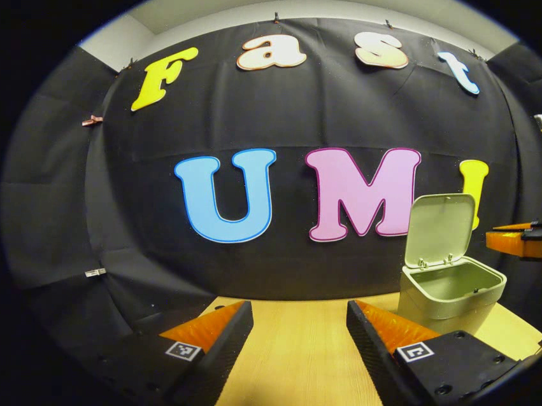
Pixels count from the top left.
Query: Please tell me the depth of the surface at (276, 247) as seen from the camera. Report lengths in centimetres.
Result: 61.8 centimetres
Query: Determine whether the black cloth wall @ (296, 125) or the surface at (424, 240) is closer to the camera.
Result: the surface at (424, 240)
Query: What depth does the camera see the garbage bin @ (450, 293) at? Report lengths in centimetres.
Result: 34.4 centimetres
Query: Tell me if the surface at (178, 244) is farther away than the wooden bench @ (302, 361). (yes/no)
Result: yes
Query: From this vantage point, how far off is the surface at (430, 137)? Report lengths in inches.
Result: 18.5 inches
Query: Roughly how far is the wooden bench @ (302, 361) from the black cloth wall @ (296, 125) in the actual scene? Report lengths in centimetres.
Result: 74.3 centimetres
